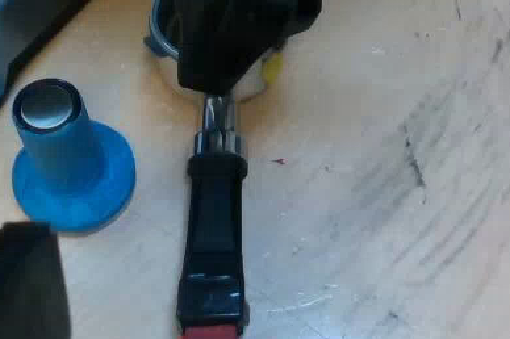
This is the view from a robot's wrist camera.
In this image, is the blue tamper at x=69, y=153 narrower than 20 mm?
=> no
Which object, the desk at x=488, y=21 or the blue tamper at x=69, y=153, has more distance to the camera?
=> desk
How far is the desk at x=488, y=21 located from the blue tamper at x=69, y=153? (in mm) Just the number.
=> 219
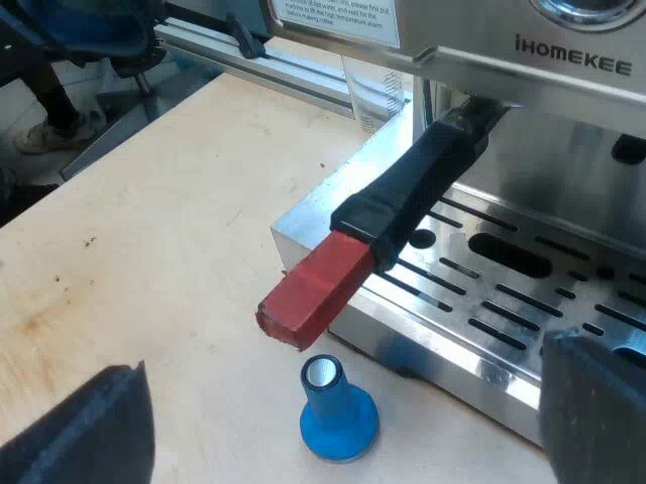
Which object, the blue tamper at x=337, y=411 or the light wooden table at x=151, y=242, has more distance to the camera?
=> light wooden table
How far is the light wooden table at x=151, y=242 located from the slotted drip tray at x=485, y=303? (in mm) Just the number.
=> 312
